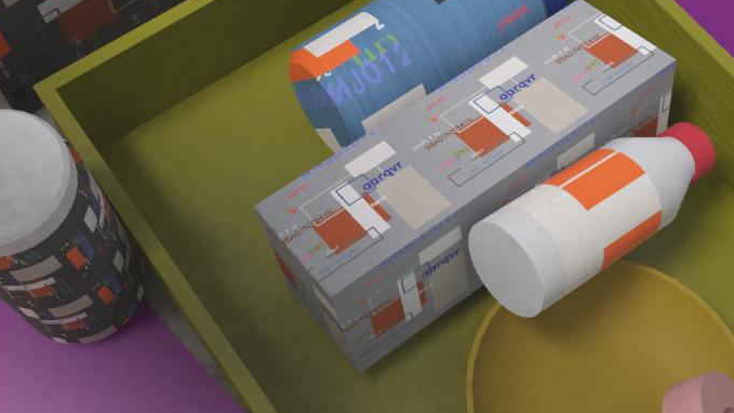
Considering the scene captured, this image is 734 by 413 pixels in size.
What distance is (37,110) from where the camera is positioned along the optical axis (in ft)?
1.729

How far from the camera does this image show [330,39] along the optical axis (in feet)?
1.528

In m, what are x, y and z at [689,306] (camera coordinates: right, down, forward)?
(0.165, 0.051, 0.459)

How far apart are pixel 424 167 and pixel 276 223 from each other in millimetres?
75

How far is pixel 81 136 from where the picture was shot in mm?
437

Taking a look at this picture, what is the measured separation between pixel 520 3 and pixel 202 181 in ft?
0.658

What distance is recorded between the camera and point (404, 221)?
409 millimetres

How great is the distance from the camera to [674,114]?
0.519 m

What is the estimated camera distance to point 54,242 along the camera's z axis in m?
0.364

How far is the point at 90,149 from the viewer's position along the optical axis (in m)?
0.434

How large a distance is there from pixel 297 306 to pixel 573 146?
0.545 feet

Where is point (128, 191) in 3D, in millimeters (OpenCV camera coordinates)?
(-134, -8, 505)

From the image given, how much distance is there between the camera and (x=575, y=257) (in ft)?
1.295
